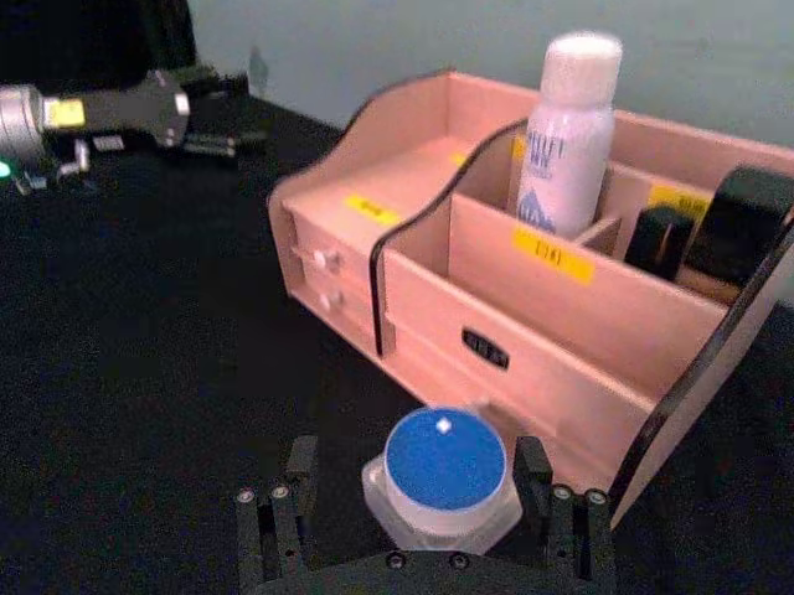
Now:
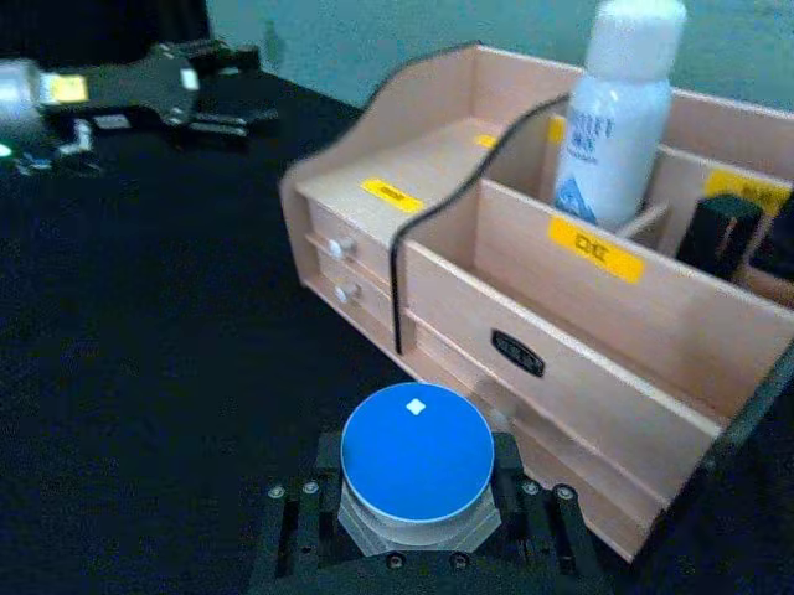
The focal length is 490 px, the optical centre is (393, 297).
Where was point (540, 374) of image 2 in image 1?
[505, 367]
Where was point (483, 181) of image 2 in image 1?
[455, 196]
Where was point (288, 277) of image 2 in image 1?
[275, 287]
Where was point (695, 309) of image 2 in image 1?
[638, 305]
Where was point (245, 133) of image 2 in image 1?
[234, 153]
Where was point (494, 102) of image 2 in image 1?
[465, 123]
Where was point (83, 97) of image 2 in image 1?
[81, 120]
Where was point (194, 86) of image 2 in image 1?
[185, 110]
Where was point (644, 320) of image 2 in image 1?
[597, 317]
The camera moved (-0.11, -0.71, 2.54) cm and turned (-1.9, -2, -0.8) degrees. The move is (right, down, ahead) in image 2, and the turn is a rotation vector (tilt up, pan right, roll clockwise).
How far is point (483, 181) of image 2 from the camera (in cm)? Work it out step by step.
In image 1: (455, 196)
Lens distortion: small
With the camera's turn undone = (455, 196) rotated by (1.9, 2, 0.8) degrees = (475, 179)
Shift in x = 475 − 483 = -8 px, too small to triangulate
Depth by eye ≈ 27.0 cm
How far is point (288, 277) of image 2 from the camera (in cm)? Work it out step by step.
In image 1: (275, 287)
Lens distortion: small
With the camera's turn undone = (275, 287) rotated by (1.9, 2, 0.8) degrees = (293, 269)
Shift in y = 269 − 277 = -8 px, too small to triangulate
Depth by eye ≈ 38.7 cm
